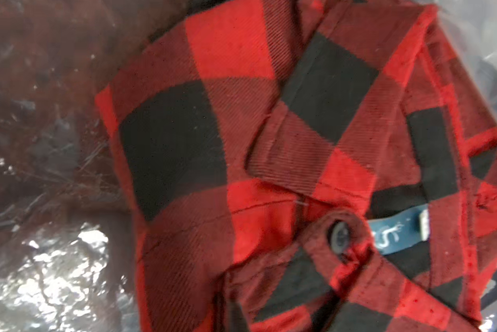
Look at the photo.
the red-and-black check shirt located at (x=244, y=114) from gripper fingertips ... 6.9 cm
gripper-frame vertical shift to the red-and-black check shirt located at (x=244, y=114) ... 5.8 cm up
